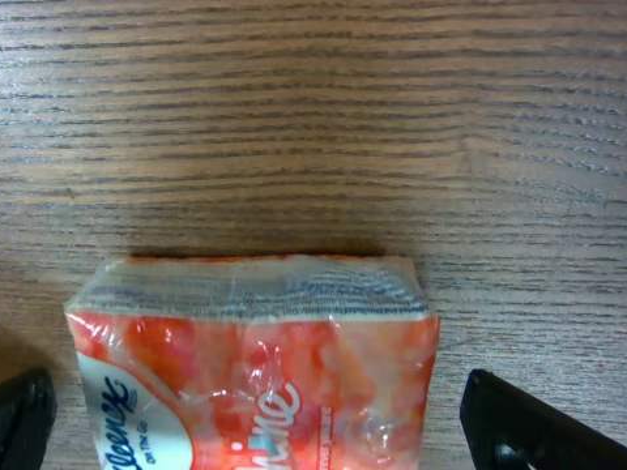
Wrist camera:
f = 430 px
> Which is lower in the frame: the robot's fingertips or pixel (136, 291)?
the robot's fingertips
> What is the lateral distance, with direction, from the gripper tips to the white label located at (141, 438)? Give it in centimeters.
2.3 centimeters to the left
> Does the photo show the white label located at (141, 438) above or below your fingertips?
below
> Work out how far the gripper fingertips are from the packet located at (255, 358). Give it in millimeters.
20 millimeters
